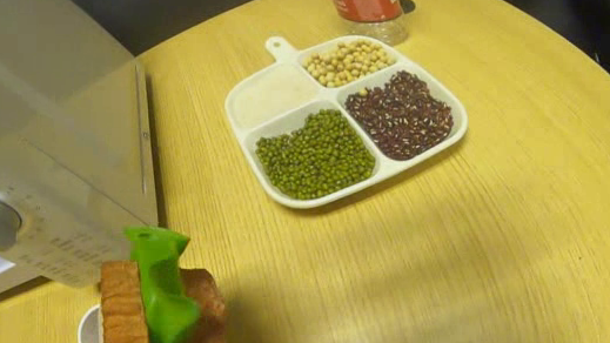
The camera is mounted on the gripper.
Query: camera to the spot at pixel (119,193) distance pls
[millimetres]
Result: It's roughly 215 millimetres from the lens.
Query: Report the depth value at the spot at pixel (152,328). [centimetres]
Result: Roughly 9.7 centimetres from the viewpoint.
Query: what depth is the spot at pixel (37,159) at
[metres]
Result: That's 0.156 metres.
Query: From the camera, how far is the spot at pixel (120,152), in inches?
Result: It's 9.6 inches away.
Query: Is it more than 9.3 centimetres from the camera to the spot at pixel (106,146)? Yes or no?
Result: Yes.
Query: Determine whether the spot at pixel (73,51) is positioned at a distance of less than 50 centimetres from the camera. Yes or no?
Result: Yes.
